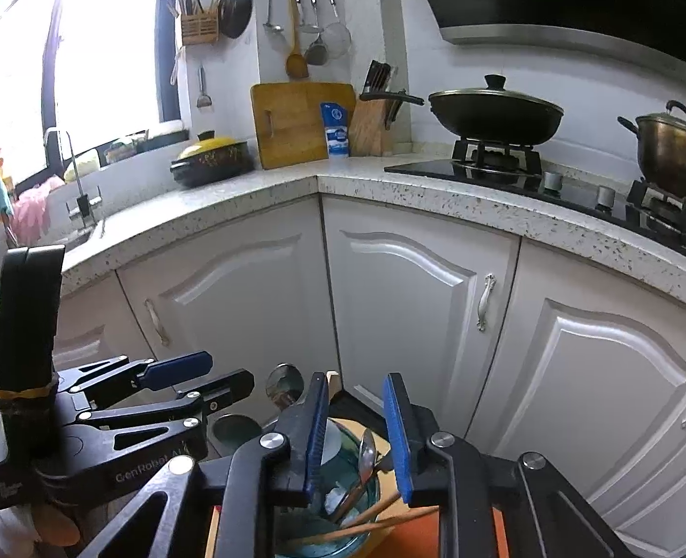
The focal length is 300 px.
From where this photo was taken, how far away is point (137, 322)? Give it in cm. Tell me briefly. Somewhere near 47.1 cm.
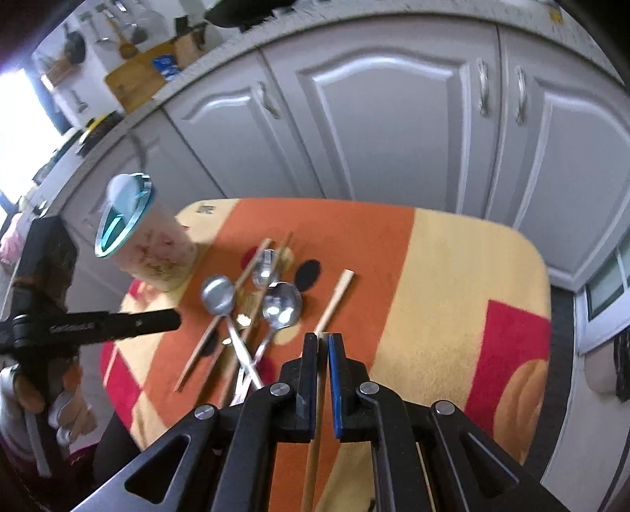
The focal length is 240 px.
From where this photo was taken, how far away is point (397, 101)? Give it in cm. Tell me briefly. Somewhere near 34.6 cm.
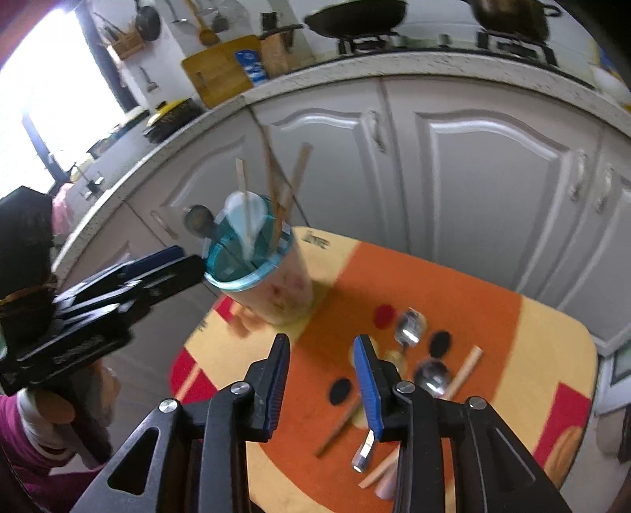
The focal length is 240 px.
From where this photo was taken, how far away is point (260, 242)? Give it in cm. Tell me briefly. Somewhere near 31.2 cm.
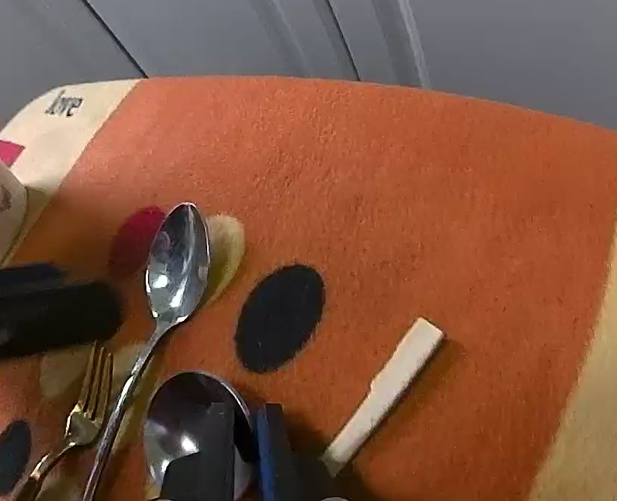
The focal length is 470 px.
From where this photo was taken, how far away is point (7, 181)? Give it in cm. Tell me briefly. Somewhere near 23.3 cm.
